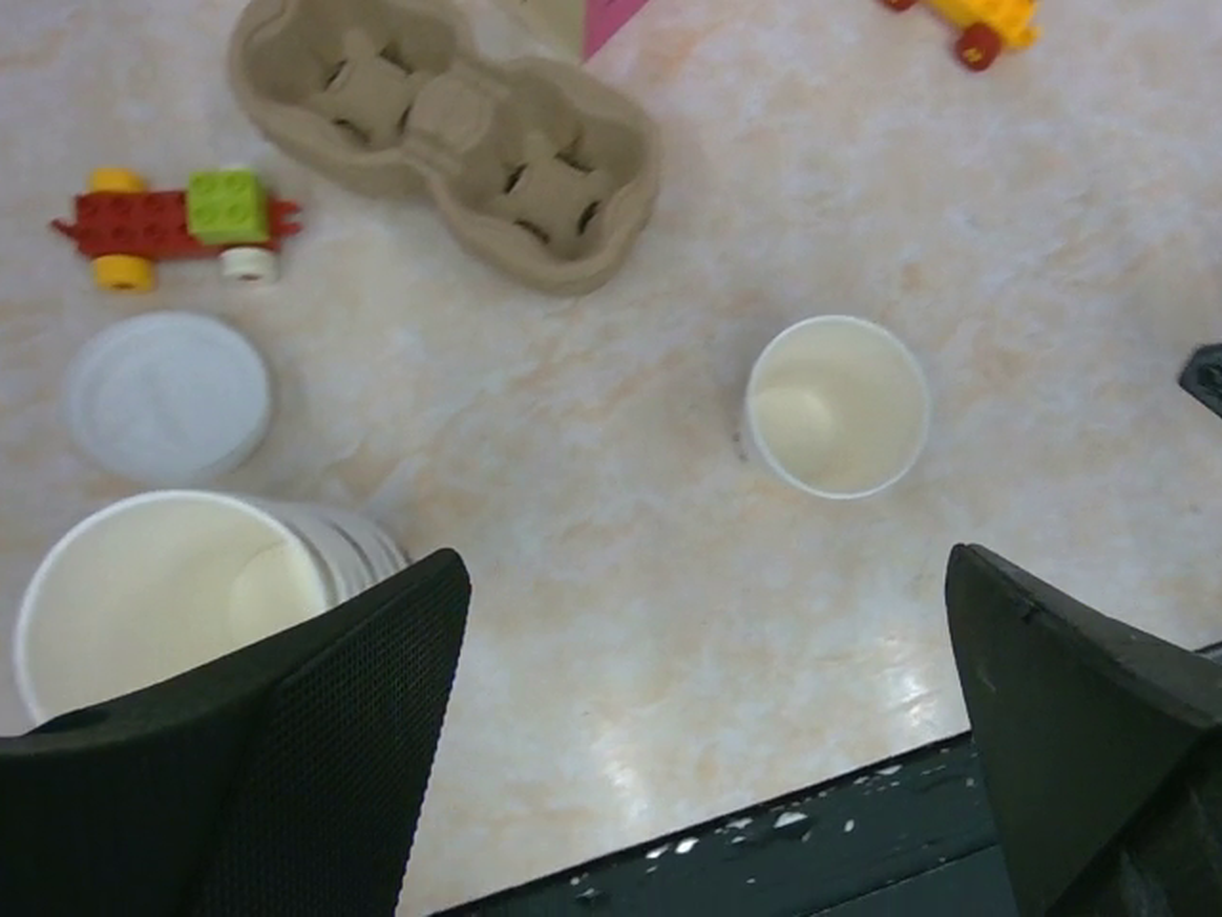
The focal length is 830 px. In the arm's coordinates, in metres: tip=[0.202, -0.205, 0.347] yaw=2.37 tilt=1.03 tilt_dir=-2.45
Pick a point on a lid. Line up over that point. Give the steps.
Lid: pixel (168, 396)
Where the gripper would land: (608, 582)
Offset right in the picture ≈ -0.232 m
Offset up in the picture ≈ 0.095 m
Picture right, in the arm's axes = (cos(yaw), sin(yaw)) = (cos(2.37), sin(2.37)) = (-0.717, 0.697)
Picture up, in the arm's axes = (-sin(yaw), cos(yaw)) = (-0.697, -0.717)
Move = offset right · picture right + offset up · picture up = -0.232 · (-0.717, 0.697) + 0.095 · (-0.697, -0.717) = (0.100, -0.230) m
Target = tip + move = (0.202, -0.205) + (0.100, -0.230) = (0.302, -0.435) m
Distance to move = √(0.100² + (-0.230)²) = 0.251 m
Lined up before the move (within 0.02 m)? 0.251 ≥ 0.02, so no
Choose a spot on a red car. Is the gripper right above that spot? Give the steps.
Red car: pixel (178, 214)
Where the gripper would land: (608, 582)
Offset right in the picture ≈ -0.233 m
Offset up in the picture ≈ 0.192 m
Picture right, in the arm's axes = (cos(yaw), sin(yaw)) = (cos(2.37), sin(2.37)) = (-0.717, 0.697)
Picture up, in the arm's axes = (-sin(yaw), cos(yaw)) = (-0.697, -0.717)
Move = offset right · picture right + offset up · picture up = -0.233 · (-0.717, 0.697) + 0.192 · (-0.697, -0.717) = (0.033, -0.300) m
Target = tip + move = (0.202, -0.205) + (0.033, -0.300) = (0.235, -0.505) m
Distance to move = √(0.033² + (-0.300)²) = 0.302 m
Lined up (within 0.02 m)? 0.302 ≥ 0.02, so no
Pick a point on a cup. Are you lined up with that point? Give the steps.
Cup: pixel (835, 405)
Where the gripper would land: (608, 582)
Offset right in the picture ≈ 0.134 m
Offset up in the picture ≈ 0.105 m
Picture right, in the arm's axes = (cos(yaw), sin(yaw)) = (cos(2.37), sin(2.37)) = (-0.717, 0.697)
Picture up, in the arm's axes = (-sin(yaw), cos(yaw)) = (-0.697, -0.717)
Move = offset right · picture right + offset up · picture up = 0.134 · (-0.717, 0.697) + 0.105 · (-0.697, -0.717) = (-0.169, 0.018) m
Target = tip + move = (0.202, -0.205) + (-0.169, 0.018) = (0.033, -0.187) m
Distance to move = √((-0.169)² + 0.018²) = 0.170 m
Lined up (within 0.02 m)? 0.170 ≥ 0.02, so no
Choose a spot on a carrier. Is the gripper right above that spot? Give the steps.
Carrier: pixel (447, 136)
Where the gripper would land: (608, 582)
Offset right in the picture ≈ -0.088 m
Offset up in the picture ≈ 0.218 m
Picture right, in the arm's axes = (cos(yaw), sin(yaw)) = (cos(2.37), sin(2.37)) = (-0.717, 0.697)
Picture up, in the arm's axes = (-sin(yaw), cos(yaw)) = (-0.697, -0.717)
Move = offset right · picture right + offset up · picture up = -0.088 · (-0.717, 0.697) + 0.218 · (-0.697, -0.717) = (-0.089, -0.218) m
Target = tip + move = (0.202, -0.205) + (-0.089, -0.218) = (0.113, -0.423) m
Distance to move = √((-0.089)² + (-0.218)²) = 0.235 m
Lined up (within 0.02 m)? 0.235 ≥ 0.02, so no
